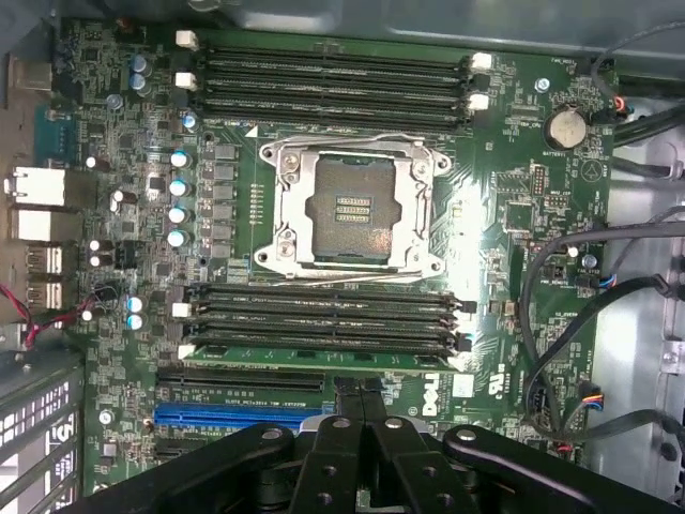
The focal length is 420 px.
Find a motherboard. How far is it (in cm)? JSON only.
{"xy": [291, 213], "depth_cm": 22.0}
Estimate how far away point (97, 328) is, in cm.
22.8
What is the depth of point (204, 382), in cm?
22.5
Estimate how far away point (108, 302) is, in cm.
22.7
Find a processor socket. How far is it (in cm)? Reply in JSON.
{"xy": [353, 197], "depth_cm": 22.6}
